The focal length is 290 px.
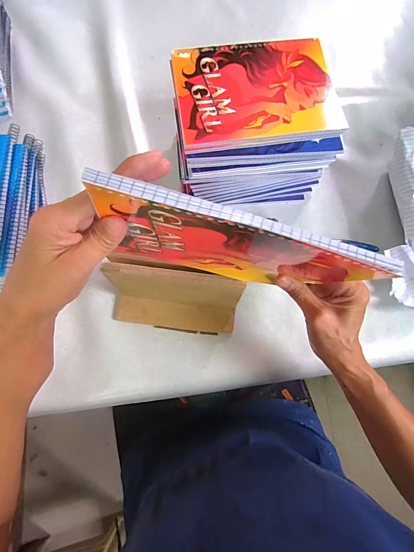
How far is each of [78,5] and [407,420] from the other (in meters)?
0.884

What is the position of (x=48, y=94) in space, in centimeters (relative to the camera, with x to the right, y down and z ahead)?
(-28.3, -32.5, 52.0)

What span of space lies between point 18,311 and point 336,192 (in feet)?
1.545

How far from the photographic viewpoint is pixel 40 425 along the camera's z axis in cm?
107.2

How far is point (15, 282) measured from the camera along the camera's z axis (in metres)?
0.202

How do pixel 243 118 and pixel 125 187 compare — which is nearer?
pixel 125 187

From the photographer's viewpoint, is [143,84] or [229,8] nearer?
[143,84]

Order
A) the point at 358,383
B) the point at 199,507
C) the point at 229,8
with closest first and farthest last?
the point at 199,507 < the point at 358,383 < the point at 229,8

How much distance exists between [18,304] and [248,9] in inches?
28.83

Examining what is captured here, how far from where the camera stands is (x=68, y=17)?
1.906ft

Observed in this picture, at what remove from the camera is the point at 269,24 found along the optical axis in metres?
0.600

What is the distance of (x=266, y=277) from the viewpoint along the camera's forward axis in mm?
304

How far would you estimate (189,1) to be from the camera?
607 mm

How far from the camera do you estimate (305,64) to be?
37.8 cm

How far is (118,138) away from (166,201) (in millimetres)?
408

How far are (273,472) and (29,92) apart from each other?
0.685 meters

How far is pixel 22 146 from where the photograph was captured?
0.414 metres

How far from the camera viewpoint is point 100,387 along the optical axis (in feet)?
1.228

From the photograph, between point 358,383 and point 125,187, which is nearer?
point 125,187

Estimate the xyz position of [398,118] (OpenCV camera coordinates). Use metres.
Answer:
(0.338, -0.278, 0.516)

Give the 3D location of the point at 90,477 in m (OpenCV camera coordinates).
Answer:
(-0.433, 0.749, 1.083)

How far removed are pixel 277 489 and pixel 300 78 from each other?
0.460 metres

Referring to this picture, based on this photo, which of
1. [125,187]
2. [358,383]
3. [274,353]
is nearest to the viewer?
[125,187]
